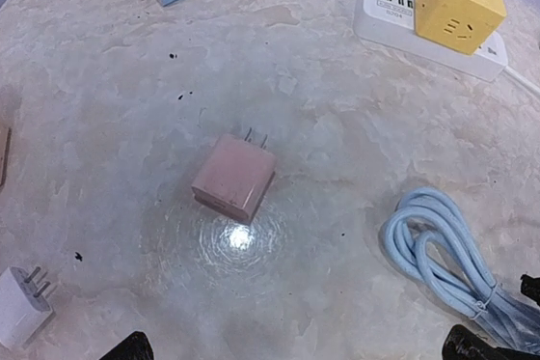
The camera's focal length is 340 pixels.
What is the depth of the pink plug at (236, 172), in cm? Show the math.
Actual size ≈ 5.0 cm
Endpoints: (218, 210), (252, 142)
Apparent size = √((252 − 218)² + (210 − 142)²) = 76 px
Depth = focal length × actual size ÷ apparent size = 340 × 5.0 ÷ 76 = 22.4 cm
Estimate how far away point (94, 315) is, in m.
0.192
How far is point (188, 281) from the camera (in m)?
0.210
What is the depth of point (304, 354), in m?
0.206
